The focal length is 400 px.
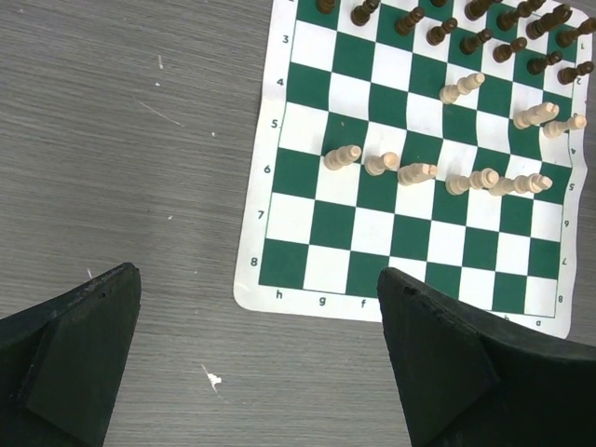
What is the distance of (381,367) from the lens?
0.34 m

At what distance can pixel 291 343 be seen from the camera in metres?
0.32

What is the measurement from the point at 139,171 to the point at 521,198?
34.7 cm

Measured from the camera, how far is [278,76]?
0.33m

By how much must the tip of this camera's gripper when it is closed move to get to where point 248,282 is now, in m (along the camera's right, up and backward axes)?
(-0.024, -0.027, -0.162)

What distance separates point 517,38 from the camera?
409 mm

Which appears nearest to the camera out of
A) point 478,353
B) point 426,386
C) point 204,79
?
point 478,353

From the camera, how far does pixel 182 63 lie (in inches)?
11.94

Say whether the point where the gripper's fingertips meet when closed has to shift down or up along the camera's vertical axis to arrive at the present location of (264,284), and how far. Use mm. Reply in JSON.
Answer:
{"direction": "down", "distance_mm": 29}

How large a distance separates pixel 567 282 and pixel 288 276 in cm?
28.6

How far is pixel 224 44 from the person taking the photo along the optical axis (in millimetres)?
315

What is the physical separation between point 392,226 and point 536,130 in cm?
18.6

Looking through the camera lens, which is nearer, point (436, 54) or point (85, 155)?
point (85, 155)

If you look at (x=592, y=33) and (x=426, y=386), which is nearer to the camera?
(x=426, y=386)

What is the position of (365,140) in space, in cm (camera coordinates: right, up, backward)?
(5.6, 7.1, -34.9)

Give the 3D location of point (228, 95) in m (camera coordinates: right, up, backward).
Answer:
(-0.055, 0.101, -0.314)

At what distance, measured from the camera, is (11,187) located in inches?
10.27

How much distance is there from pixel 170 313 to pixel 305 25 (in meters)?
0.26

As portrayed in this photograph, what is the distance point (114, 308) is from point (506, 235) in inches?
14.62

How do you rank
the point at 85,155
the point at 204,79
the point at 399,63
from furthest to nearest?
the point at 399,63, the point at 204,79, the point at 85,155

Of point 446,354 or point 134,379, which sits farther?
point 134,379

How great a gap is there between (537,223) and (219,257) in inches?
12.12

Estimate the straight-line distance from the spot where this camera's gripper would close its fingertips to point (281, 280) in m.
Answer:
0.17

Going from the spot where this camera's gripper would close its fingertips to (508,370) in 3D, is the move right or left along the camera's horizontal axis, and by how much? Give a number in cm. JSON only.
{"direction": "right", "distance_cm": 5.2}

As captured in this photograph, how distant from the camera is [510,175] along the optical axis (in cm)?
39.4

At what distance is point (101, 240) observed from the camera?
278mm

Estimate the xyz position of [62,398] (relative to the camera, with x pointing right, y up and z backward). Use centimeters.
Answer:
(-5.4, -4.0, -8.7)
